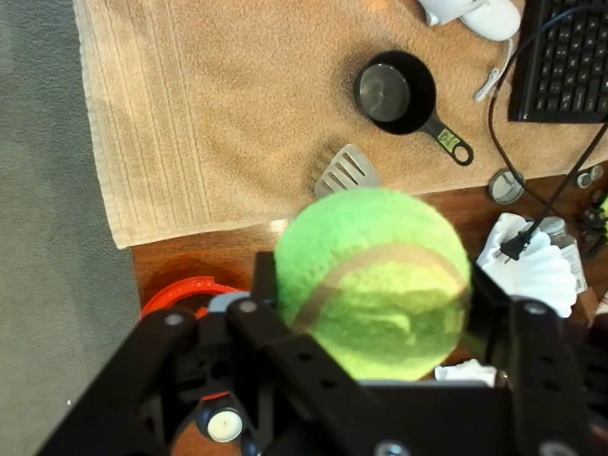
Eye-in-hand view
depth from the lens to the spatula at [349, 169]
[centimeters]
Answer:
51.7 cm
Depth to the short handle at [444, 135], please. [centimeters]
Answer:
52.4 cm
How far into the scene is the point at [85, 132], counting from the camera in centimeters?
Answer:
121.1 cm
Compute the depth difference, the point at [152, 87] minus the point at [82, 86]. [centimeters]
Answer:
-71.3 cm
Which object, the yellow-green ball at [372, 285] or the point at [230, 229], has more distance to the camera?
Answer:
the point at [230, 229]
